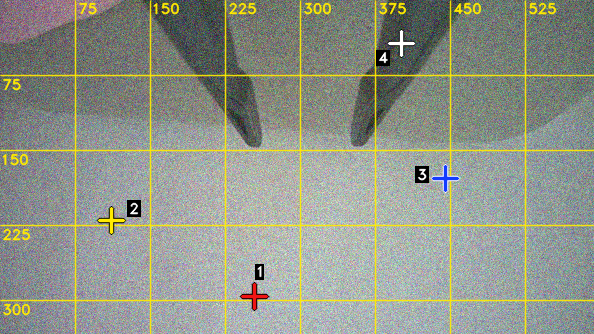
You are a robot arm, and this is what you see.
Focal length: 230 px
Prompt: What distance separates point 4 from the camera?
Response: about 5.9 cm

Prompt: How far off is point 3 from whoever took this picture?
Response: about 48.6 cm

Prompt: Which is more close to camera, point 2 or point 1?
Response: point 1

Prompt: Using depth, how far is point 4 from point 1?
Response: about 45.1 cm

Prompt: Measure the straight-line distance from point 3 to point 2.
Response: about 73.8 cm

